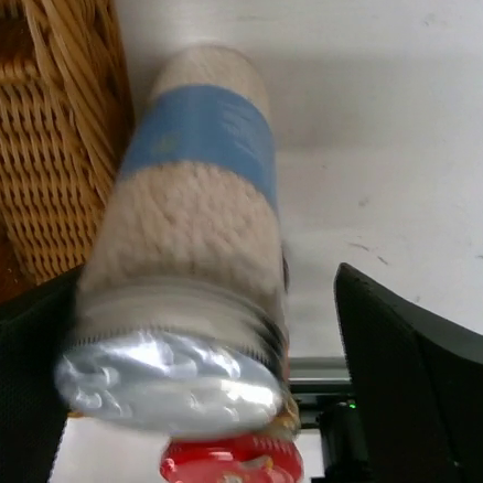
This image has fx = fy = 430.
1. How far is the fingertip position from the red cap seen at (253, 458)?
3.5 in
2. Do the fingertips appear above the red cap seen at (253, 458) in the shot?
yes
